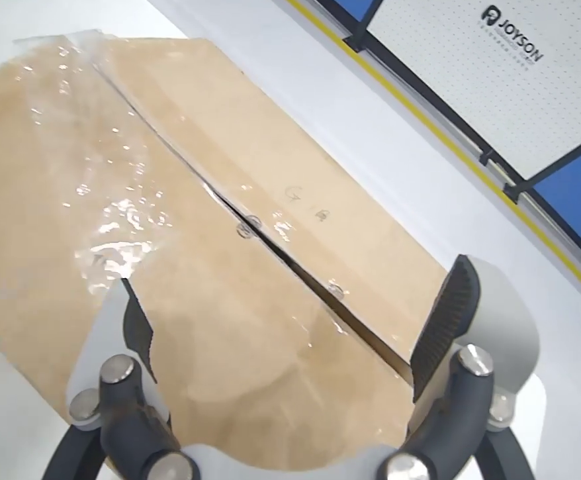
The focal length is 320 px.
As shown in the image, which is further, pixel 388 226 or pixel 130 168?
pixel 388 226

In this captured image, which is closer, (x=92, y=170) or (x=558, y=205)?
(x=92, y=170)

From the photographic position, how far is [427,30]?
1895 millimetres

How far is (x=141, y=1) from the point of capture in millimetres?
518

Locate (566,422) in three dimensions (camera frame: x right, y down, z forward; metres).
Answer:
(1.277, 0.849, 1.329)

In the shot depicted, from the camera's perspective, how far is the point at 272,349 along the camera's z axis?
0.16 metres

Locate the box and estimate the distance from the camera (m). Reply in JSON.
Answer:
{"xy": [87, 216], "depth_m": 0.157}

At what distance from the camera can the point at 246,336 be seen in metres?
0.16

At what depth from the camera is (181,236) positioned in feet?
0.55

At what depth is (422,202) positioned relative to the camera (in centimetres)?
161.9

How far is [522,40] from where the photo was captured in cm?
163.6

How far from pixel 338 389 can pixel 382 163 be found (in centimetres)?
160.6

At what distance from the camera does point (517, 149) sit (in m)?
1.97

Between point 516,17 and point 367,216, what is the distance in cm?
214.0

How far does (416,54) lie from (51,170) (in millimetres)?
2367

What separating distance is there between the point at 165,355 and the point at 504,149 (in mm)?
2467

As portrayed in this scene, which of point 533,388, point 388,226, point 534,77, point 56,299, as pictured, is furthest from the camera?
point 534,77

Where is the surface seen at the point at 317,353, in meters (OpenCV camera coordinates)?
(0.013, 0.061, 0.164)
